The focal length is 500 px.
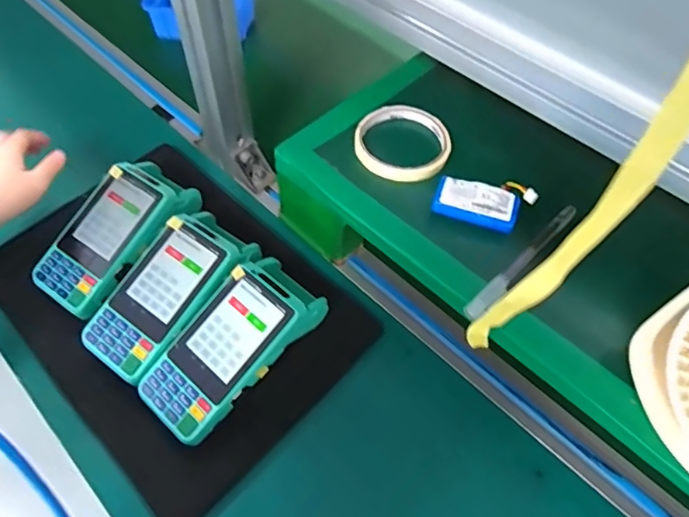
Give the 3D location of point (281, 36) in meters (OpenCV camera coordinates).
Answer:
(-0.092, -0.323, 0.727)

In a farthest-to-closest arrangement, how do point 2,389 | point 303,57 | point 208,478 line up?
1. point 2,389
2. point 303,57
3. point 208,478

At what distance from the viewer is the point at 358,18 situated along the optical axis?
72.7 centimetres

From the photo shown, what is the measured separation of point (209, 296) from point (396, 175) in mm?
201

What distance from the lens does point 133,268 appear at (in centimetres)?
45.6

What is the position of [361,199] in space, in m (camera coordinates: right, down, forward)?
(0.015, -0.053, 0.454)

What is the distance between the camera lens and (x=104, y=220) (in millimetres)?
479

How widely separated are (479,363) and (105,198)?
0.40 metres

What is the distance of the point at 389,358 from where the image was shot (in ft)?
1.58

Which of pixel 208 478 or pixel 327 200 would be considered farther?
pixel 327 200

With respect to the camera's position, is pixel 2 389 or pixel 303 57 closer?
pixel 303 57

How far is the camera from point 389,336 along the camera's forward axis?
493 millimetres

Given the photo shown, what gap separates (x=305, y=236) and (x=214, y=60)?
0.644ft

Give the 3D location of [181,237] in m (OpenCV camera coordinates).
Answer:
(-0.152, -0.019, 0.459)

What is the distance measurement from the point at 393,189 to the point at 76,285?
313 mm

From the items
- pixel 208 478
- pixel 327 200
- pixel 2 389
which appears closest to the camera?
pixel 208 478

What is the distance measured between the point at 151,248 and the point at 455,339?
304 mm

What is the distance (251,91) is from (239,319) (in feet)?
1.33

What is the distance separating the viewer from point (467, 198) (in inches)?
16.96

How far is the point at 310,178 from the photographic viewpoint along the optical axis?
0.47 metres

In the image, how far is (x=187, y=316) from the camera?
0.43 meters

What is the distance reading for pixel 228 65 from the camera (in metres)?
0.48

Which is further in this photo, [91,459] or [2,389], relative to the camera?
[2,389]
